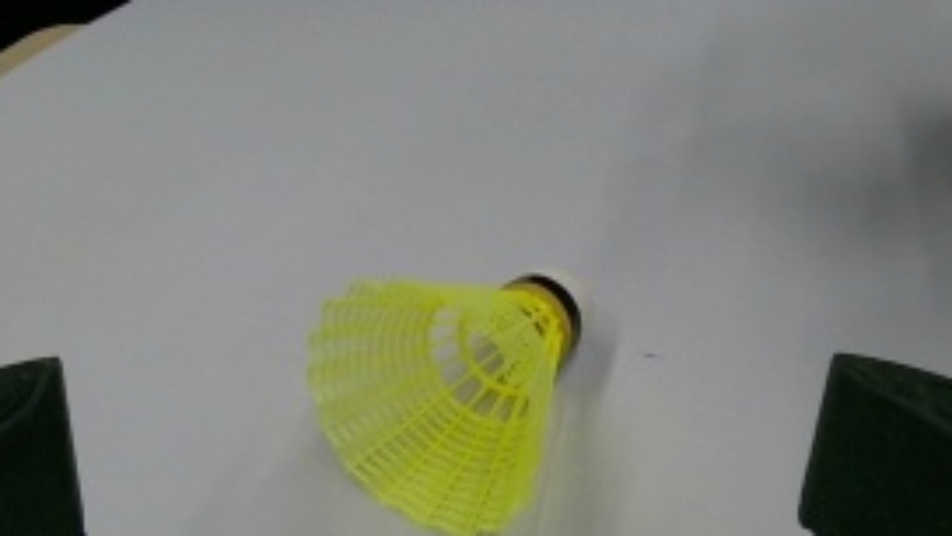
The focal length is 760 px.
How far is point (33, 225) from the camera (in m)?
0.316
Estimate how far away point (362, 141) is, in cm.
33.3
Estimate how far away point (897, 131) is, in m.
0.288
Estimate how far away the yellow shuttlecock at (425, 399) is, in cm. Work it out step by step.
True span ≈ 6.0 cm
Opposite edges: (392, 510), (459, 285)
Span in the image = √((459 − 392)² + (510 − 285)²) = 235 px
Distance from the camera = focal length × true span / span in the image = 760 × 6.0 / 235 = 19.4 cm
